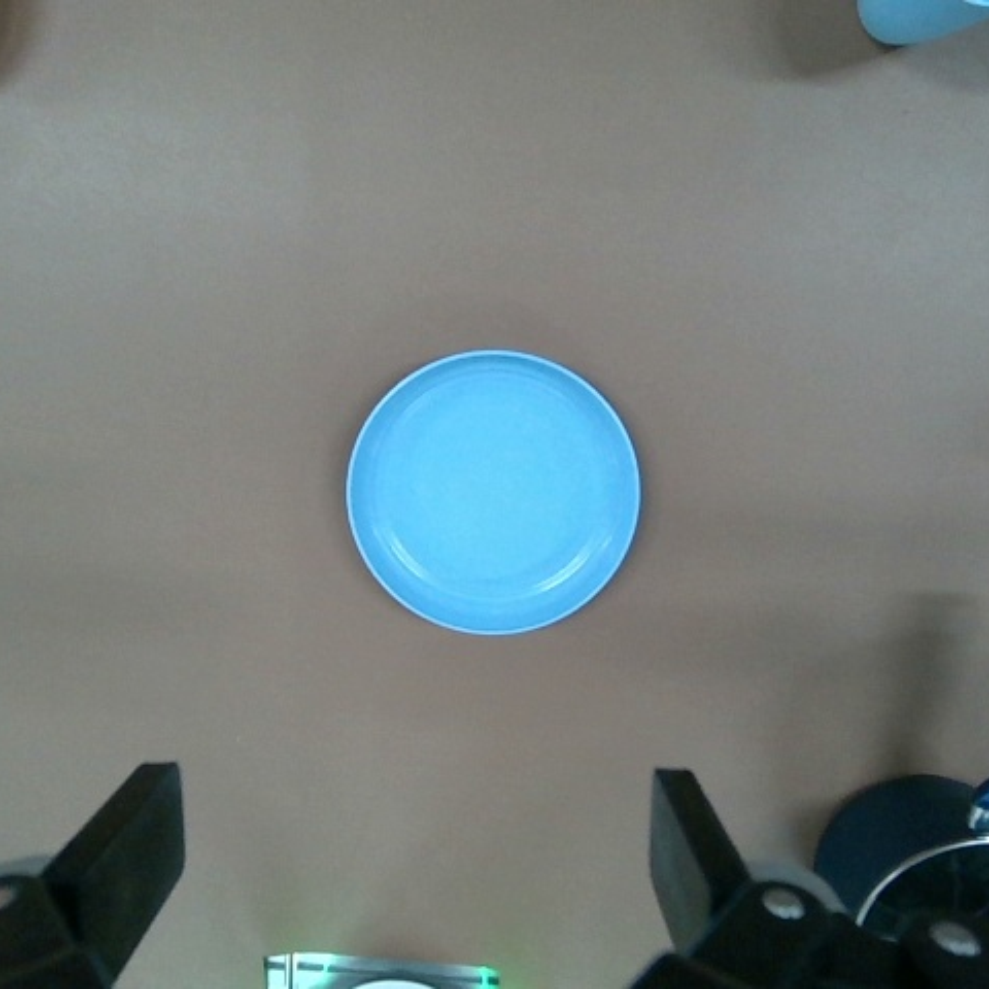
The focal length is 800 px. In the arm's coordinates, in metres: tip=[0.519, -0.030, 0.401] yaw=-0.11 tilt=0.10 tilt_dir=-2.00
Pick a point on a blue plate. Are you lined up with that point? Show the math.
Blue plate: at (493, 472)
Where the gripper would land: (473, 461)
Offset right in the picture: about 0.014 m
Offset up in the picture: about -0.009 m
Picture right, in the arm's axes = (cos(yaw), sin(yaw)) = (cos(-0.11), sin(-0.11)) = (0.994, -0.110)
Picture up, in the arm's axes = (-sin(yaw), cos(yaw)) = (0.110, 0.994)
Move = offset right * picture right + offset up * picture up = 0.014 * (0.994, -0.110) + (-0.009) * (0.110, 0.994) = (0.013, -0.010) m
Target = tip + move = (0.519, -0.030) + (0.013, -0.010) = (0.532, -0.040) m
Distance to move = sqrt(0.013^2 + (-0.010)^2) = 0.016 m
Lined up (within 0.02 m)? 0.016 < 0.02, so yes
